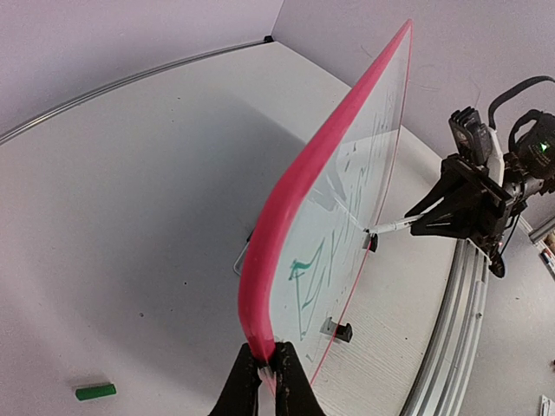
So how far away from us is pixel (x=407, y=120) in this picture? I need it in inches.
30.2 inches
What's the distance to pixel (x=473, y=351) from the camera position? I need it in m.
0.368 metres
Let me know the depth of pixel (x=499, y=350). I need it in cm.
38.6 centimetres
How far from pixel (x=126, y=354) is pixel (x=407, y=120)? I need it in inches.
33.2 inches
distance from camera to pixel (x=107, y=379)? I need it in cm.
23.4 centimetres
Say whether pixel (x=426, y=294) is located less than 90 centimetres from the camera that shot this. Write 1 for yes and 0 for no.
1
